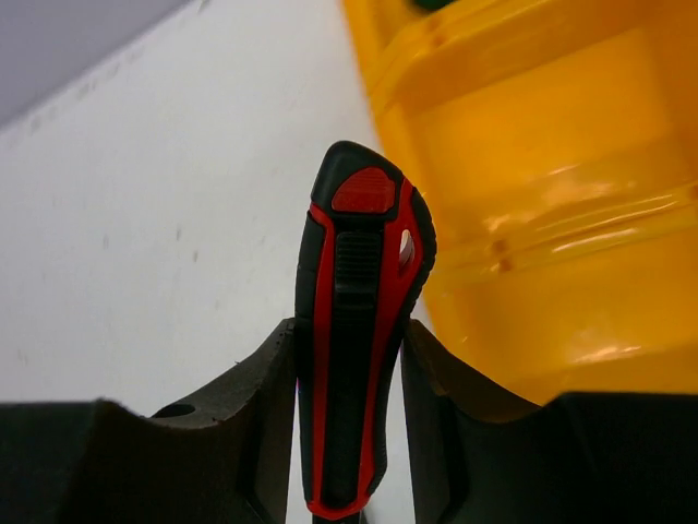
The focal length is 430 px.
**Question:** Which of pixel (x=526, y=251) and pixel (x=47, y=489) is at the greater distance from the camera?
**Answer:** pixel (x=526, y=251)

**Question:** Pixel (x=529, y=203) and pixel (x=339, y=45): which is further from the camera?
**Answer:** pixel (x=339, y=45)

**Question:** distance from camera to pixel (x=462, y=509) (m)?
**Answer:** 0.068

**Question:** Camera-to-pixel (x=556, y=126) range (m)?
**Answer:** 0.272

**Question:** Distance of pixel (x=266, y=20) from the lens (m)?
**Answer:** 0.346

